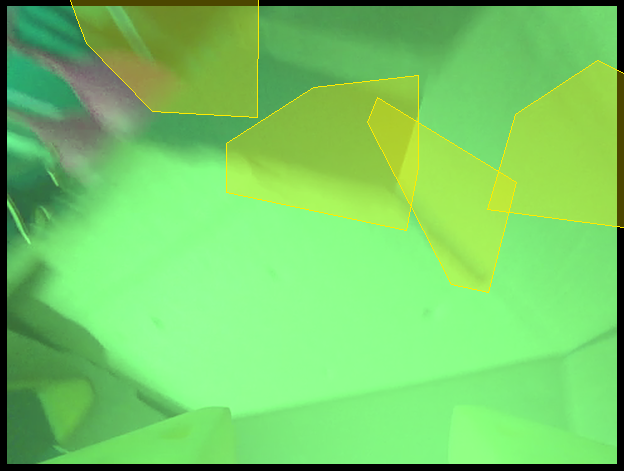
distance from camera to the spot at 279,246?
approx. 18.2 cm
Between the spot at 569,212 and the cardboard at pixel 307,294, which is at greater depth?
the cardboard at pixel 307,294
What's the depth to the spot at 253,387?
approx. 27.1 cm
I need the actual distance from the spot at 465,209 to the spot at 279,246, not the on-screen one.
approx. 6.9 cm
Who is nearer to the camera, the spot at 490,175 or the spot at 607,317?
the spot at 490,175
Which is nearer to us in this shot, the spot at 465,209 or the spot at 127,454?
the spot at 127,454
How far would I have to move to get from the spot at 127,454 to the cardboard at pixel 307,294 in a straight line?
approx. 12.7 cm
